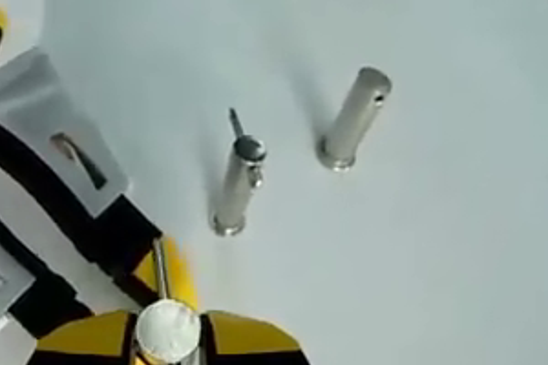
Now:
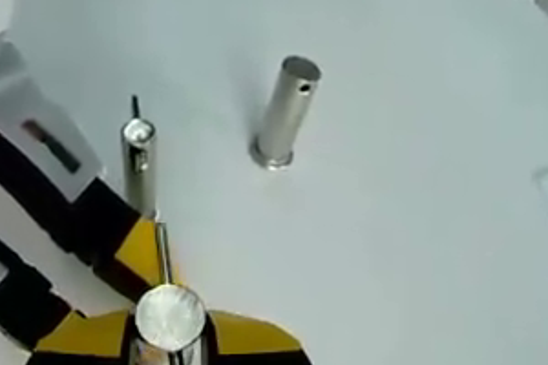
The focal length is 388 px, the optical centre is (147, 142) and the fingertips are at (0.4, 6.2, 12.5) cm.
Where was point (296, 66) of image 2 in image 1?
[369, 78]
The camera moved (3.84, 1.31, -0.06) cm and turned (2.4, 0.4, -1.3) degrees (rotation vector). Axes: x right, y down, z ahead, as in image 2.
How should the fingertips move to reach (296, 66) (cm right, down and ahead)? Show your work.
Same point in image 1: (369, 78)
Lens distortion: too large to triangulate
Depth ≈ 17.0 cm
Right of the camera ≈ 7.0 cm
Down from the camera ≈ -3.5 cm
From the fingertips = (right, down, depth) - fingertips = (7.0, -3.5, 17.0) - (0.4, 6.2, 12.5) = (6.6, -9.7, 4.5) cm
Is that point where the fingertips would close? no
